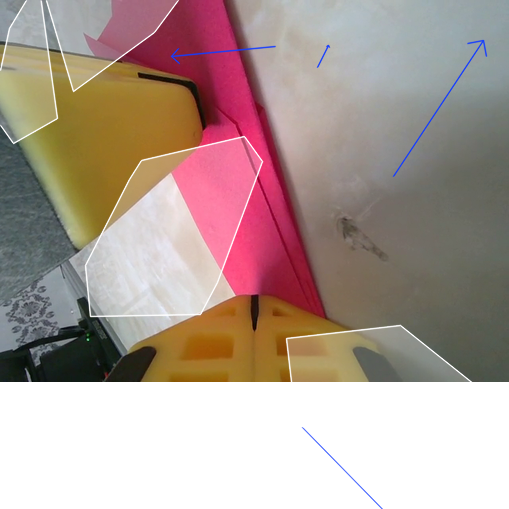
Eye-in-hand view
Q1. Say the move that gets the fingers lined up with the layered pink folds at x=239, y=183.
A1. 0 cm to the left / 4 cm up

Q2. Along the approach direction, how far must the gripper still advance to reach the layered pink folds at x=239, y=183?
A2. Approximately 1 cm

